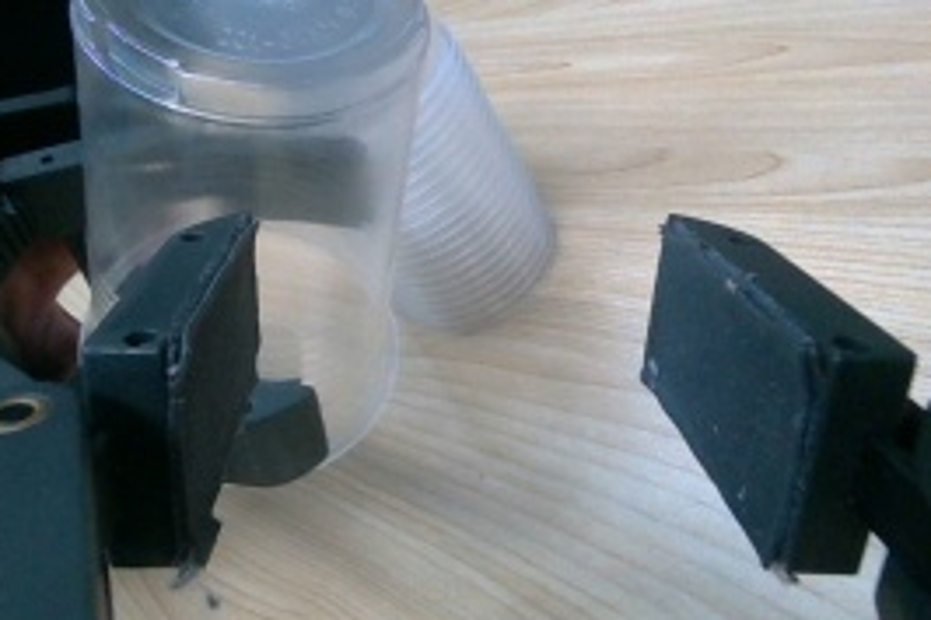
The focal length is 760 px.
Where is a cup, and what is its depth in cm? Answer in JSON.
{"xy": [250, 15], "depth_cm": 10.4}
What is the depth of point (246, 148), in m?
0.103
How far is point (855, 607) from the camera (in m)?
0.166
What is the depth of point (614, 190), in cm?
29.5
